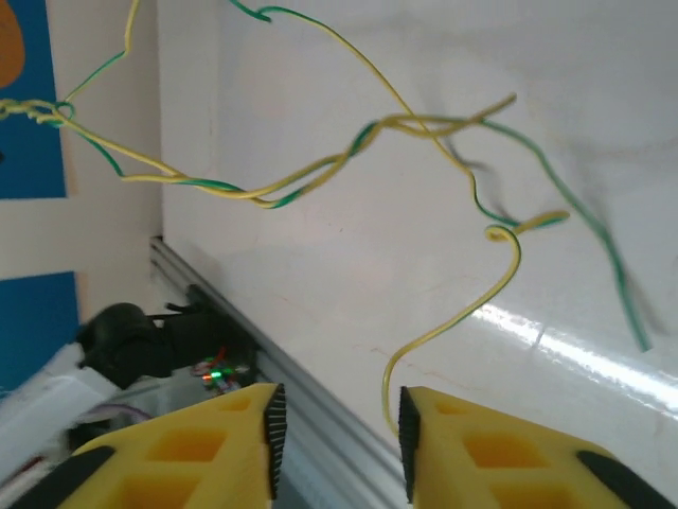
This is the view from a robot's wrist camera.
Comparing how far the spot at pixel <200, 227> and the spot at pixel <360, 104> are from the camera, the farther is the spot at pixel <200, 227>.
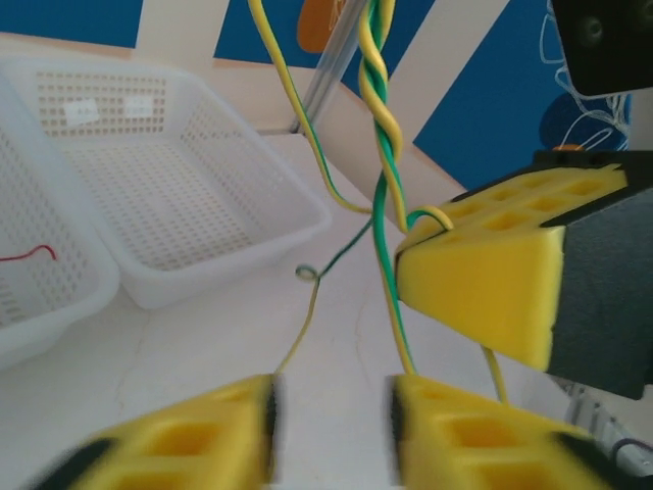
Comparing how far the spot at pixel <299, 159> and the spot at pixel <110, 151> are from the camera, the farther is the spot at pixel <299, 159>.
